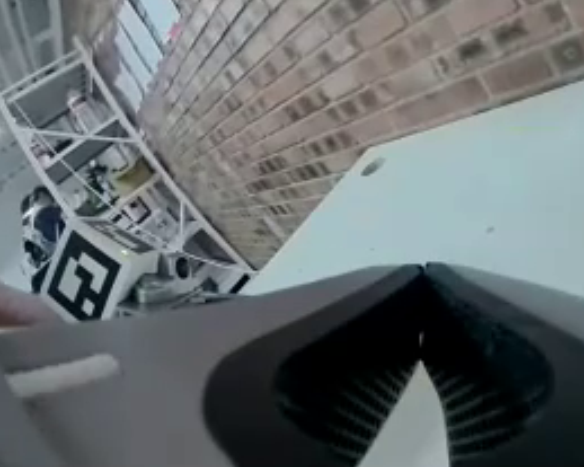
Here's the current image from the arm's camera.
please estimate depth for the point at [531, 21]
Answer in a sentence.
=> The point at [531, 21] lies at roughly 0.323 m from the camera.
please estimate depth for the point at [172, 93]
Answer in a sentence.
=> The point at [172, 93] lies at roughly 1.411 m from the camera.
please estimate depth for the point at [422, 183]
Answer in a sentence.
=> The point at [422, 183] lies at roughly 0.483 m from the camera.
please estimate depth for the point at [226, 156]
Answer in a sentence.
=> The point at [226, 156] lies at roughly 1.444 m from the camera.
please estimate depth for the point at [167, 109]
Answer in a sentence.
=> The point at [167, 109] lies at roughly 1.576 m from the camera.
please estimate depth for the point at [287, 34]
Answer in a sentence.
=> The point at [287, 34] lies at roughly 0.691 m from the camera.
